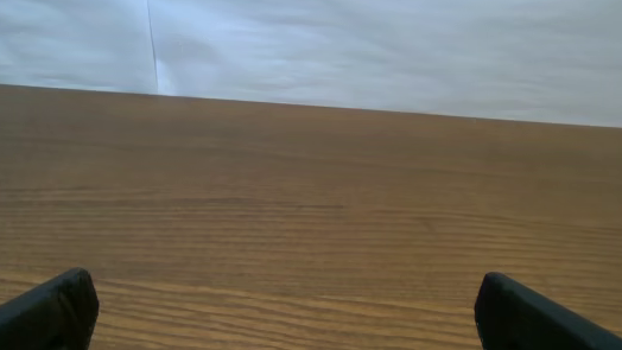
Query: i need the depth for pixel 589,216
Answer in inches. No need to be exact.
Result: 17 inches
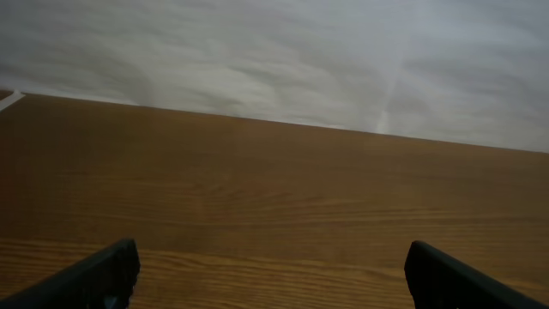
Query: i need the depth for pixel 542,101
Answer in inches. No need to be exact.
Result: 24 inches
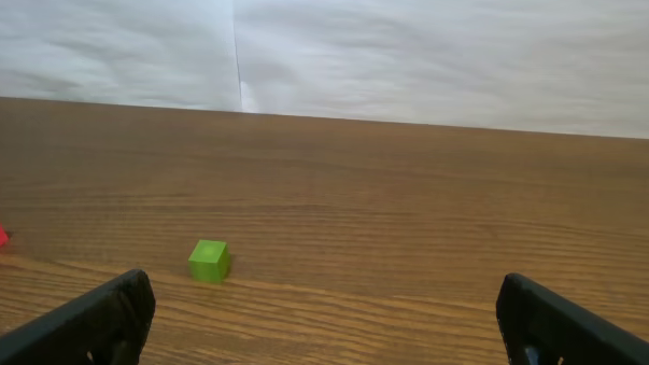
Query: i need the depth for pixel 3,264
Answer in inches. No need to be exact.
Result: 13 inches
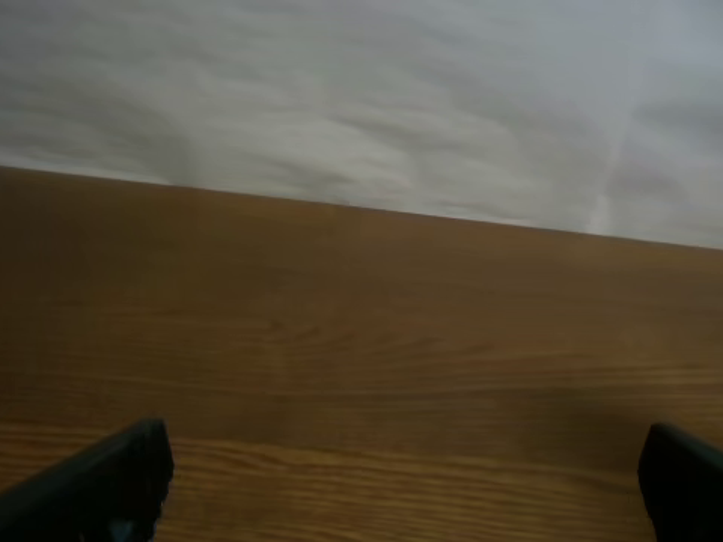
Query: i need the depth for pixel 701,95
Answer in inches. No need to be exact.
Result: 21 inches
